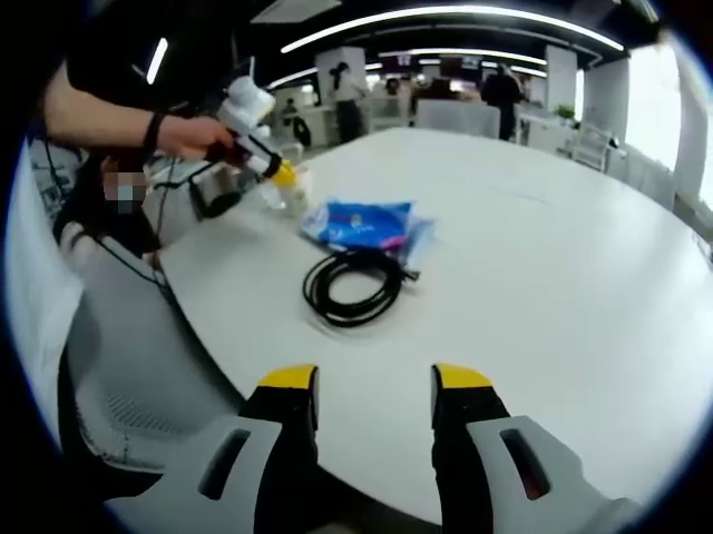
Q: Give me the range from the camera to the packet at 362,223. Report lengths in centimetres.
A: The camera is 34.8 centimetres from the packet at 362,223.
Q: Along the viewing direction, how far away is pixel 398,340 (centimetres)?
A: It's roughly 22.2 centimetres from the lens.
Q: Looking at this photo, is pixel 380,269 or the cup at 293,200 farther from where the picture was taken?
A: The cup at 293,200, by depth.
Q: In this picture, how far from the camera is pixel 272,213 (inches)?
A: 18.2 inches.
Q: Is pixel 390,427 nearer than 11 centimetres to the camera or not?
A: No
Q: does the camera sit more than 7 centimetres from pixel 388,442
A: Yes
